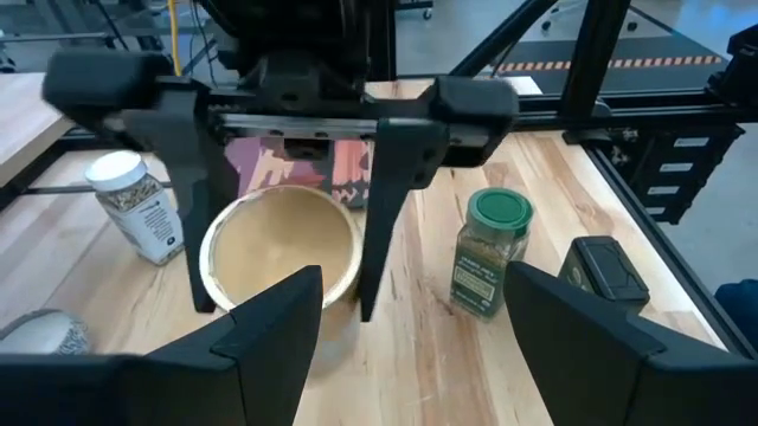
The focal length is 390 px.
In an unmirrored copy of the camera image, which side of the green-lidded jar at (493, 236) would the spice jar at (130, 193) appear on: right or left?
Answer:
Left
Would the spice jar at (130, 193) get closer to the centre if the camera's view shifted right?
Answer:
No
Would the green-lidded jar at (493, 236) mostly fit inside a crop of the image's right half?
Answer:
Yes
